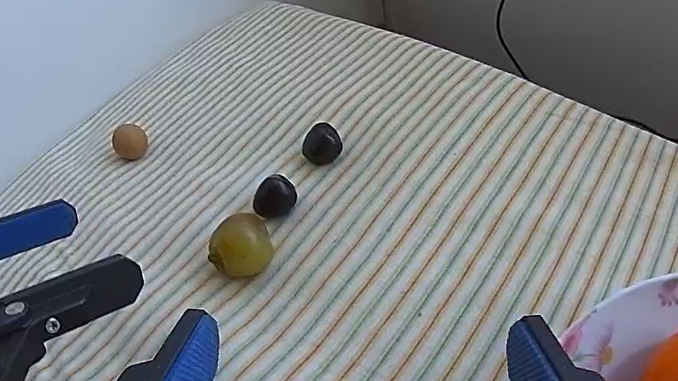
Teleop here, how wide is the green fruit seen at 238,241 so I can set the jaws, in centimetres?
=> 3.2
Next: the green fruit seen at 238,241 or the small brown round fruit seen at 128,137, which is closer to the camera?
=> green fruit
